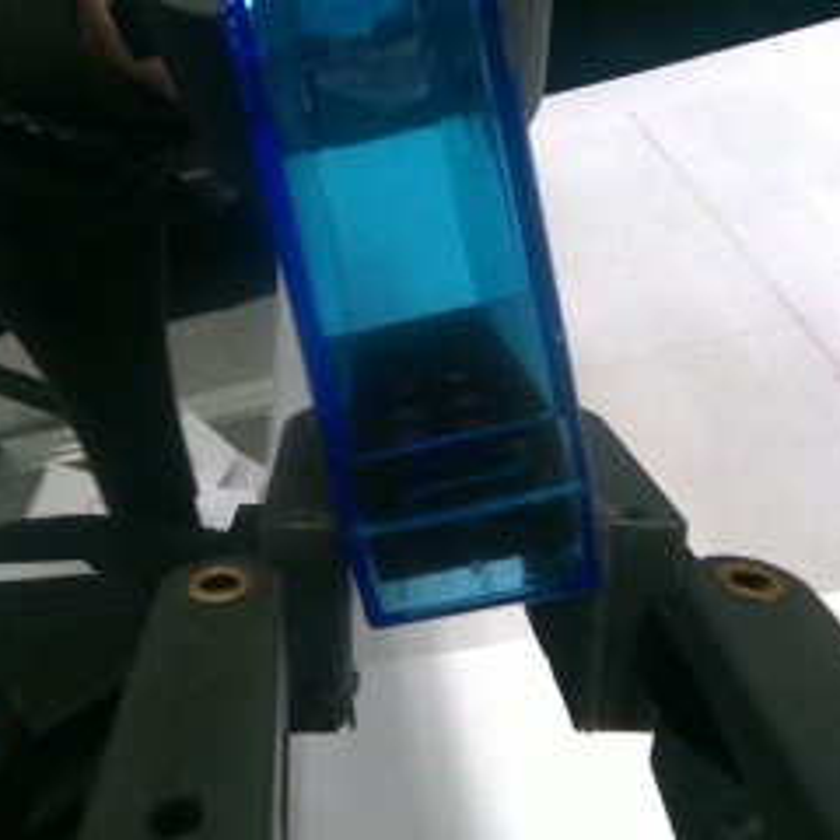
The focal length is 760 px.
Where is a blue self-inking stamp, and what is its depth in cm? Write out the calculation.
Position in the image: (509, 516)
Opposite edges: (295, 320), (551, 263)
Apparent size = √((551 − 295)² + (320 − 263)²) = 262 px
Physical size ≈ 2.5 cm
Depth = focal length × physical size / apparent size = 760 × 2.5 / 262 = 7.3 cm
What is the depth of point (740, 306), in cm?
28.0
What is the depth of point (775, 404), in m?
0.243
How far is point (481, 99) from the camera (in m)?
0.070
